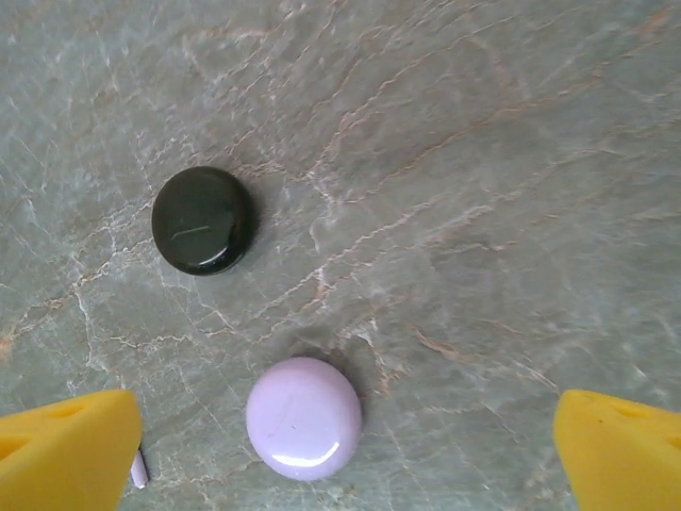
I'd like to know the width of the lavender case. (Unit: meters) 0.049
